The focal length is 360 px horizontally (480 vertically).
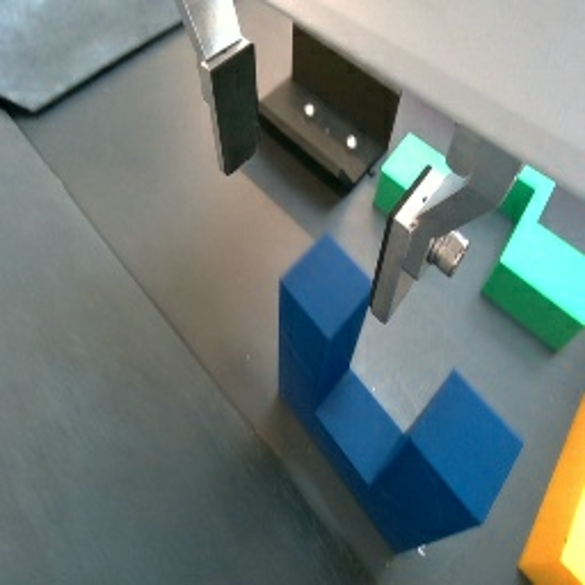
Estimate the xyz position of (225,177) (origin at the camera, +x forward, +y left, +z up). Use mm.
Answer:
(320, 55, 78)

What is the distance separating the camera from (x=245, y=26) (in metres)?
0.423

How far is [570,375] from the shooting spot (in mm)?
247

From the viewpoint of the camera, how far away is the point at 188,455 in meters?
0.178

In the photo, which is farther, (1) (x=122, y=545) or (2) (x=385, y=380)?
(2) (x=385, y=380)

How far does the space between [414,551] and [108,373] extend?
18.5 cm

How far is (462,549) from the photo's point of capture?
0.203 meters

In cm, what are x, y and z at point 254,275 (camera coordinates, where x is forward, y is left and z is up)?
(27.7, 2.4, 1.0)

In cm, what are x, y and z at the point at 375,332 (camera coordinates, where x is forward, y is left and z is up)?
(25.9, -6.5, -2.2)

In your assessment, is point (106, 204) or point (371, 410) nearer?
point (371, 410)

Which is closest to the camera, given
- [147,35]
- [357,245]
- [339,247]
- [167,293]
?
[339,247]

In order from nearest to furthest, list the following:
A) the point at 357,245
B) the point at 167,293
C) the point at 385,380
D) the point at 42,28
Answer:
1. the point at 385,380
2. the point at 167,293
3. the point at 357,245
4. the point at 42,28

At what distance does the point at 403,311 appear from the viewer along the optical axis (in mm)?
266

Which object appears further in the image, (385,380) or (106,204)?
(106,204)

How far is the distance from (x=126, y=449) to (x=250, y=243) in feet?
0.523

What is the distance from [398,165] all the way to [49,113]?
0.338 meters

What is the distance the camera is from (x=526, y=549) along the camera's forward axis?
200 mm

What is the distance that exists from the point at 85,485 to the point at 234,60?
142 mm

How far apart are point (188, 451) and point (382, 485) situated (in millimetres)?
96

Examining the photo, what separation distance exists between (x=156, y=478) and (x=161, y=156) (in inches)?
9.41

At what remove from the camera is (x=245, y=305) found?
0.874 ft

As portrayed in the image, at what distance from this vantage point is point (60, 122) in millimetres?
347

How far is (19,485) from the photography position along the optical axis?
0.419 feet
